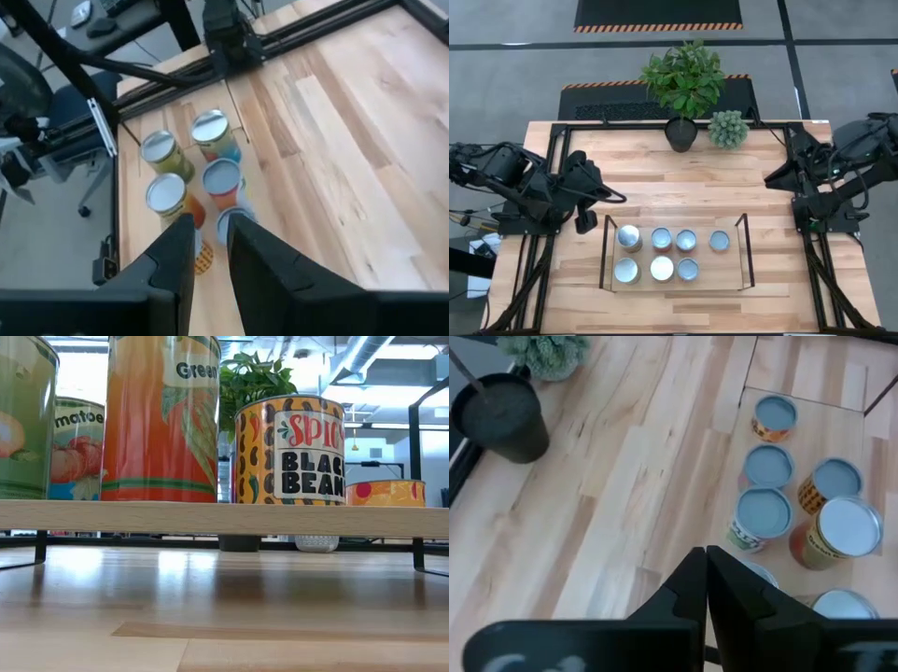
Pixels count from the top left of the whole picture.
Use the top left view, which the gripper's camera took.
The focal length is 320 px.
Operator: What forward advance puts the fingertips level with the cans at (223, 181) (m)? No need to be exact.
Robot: approximately 0.36 m
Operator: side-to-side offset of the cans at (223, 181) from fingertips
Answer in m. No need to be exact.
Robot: 0.05 m right
